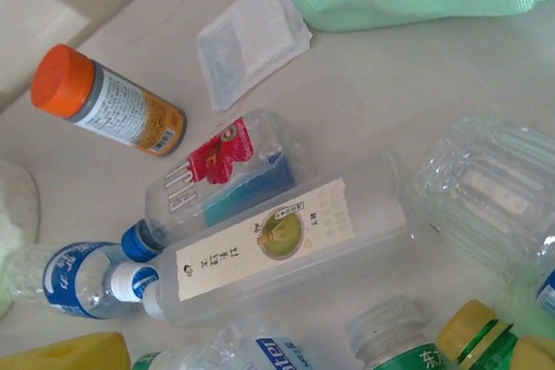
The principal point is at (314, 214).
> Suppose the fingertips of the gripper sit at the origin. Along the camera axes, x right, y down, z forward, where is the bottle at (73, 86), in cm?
(-17.3, -12.5, 18.1)
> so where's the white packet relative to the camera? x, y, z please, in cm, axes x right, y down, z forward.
(-4.6, -15.6, 32.9)
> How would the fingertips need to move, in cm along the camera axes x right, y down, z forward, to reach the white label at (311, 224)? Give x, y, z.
(-0.3, -2.9, 10.9)
